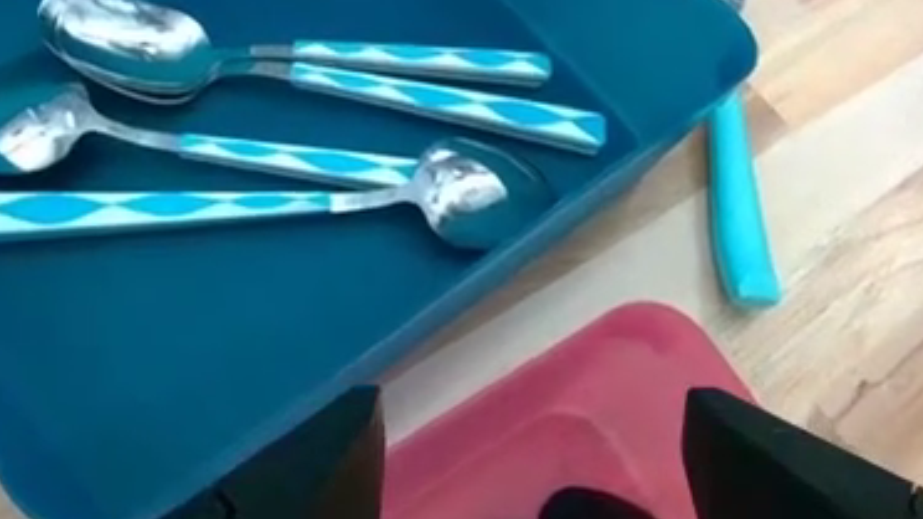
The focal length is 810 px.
Distance check: which is farther from the gripper's fingertips, the red tray near (571, 423) or the turquoise-striped handle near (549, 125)?
(a) the red tray
(b) the turquoise-striped handle
b
In this photo, with respect to the blue tray near (132, 358), does the red tray near (571, 423) appear left or right?
(a) right
(b) left
a
Would the fingertips move past the blue tray near (132, 358) with the gripper advancing 90 millimeters?
(a) Yes
(b) No
b
Relative to the blue tray near (132, 358), is the turquoise-striped handle up or down in the image?
(a) up
(b) down
a
